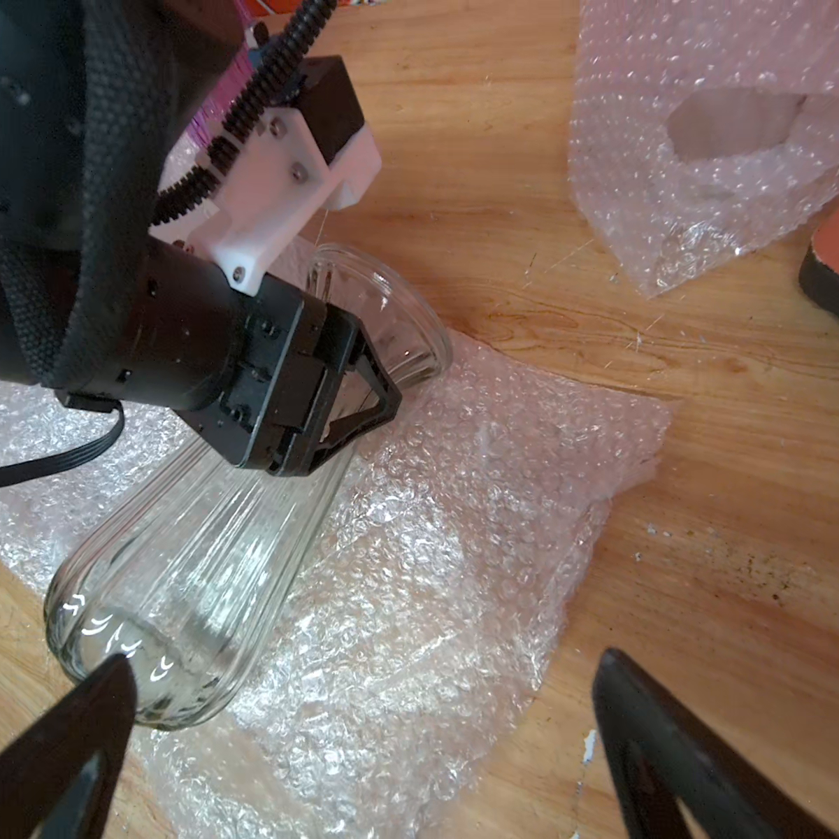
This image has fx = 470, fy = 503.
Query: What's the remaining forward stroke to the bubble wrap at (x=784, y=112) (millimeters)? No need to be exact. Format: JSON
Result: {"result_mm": 147}
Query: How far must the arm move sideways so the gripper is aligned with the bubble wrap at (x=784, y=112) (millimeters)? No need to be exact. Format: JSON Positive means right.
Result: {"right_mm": 158}
